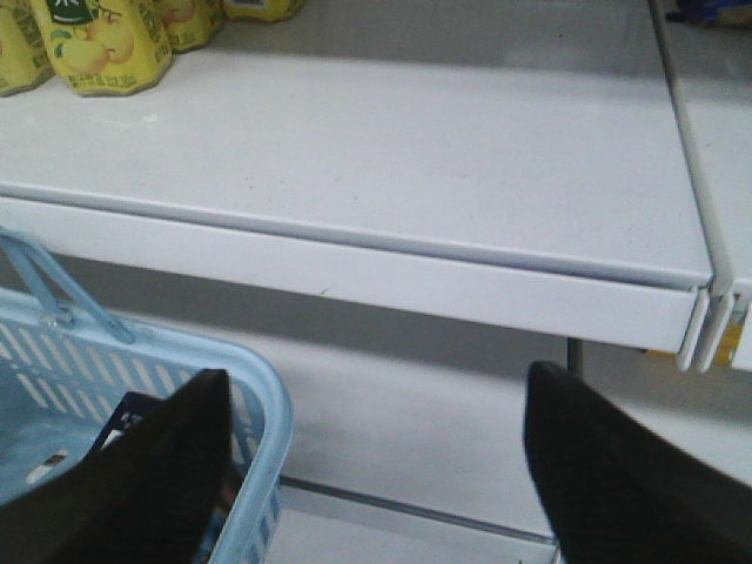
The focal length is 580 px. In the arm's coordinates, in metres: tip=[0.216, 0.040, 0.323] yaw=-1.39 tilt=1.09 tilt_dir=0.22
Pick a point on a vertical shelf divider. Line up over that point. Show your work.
Vertical shelf divider: pixel (700, 192)
Spot straight below the gripper: (385, 515)
Gap right in the picture ≈ 0.146 m
Gap up in the picture ≈ 0.145 m
Picture right, in the arm's axes = (cos(yaw), sin(yaw)) = (cos(-1.39), sin(-1.39)) = (0.180, -0.984)
Picture up, in the arm's axes = (-sin(yaw), cos(yaw)) = (0.984, 0.180)
Move = gap right × picture right + gap up × picture up = 0.146 × (0.180, -0.984) + 0.145 × (0.984, 0.180) = (0.169, -0.118) m
Goal = tip + move = (0.216, 0.040) + (0.169, -0.118) = (0.385, -0.078) m
Distance to move = √(0.169² + (-0.118)²) = 0.206 m
Lined up before the move (within 0.02 m)? 0.206 ≥ 0.02, so no
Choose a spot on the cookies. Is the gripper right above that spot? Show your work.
Cookies: pixel (120, 416)
Spot straight below the gripper: (385, 515)
Gap right in the picture ≈ -0.161 m
Gap up in the picture ≈ 0.104 m
Picture right, in the arm's axes = (cos(yaw), sin(yaw)) = (cos(-1.39), sin(-1.39)) = (0.180, -0.984)
Picture up, in the arm's axes = (-sin(yaw), cos(yaw)) = (0.984, 0.180)
Move = gap right × picture right + gap up × picture up = -0.161 × (0.180, -0.984) + 0.104 × (0.984, 0.180) = (0.073, 0.177) m
Goal = tip + move = (0.216, 0.040) + (0.073, 0.177) = (0.289, 0.217) m
Distance to move = √(0.073² + 0.177²) = 0.191 m
Lined up (within 0.02 m)? 0.191 ≥ 0.02, so no
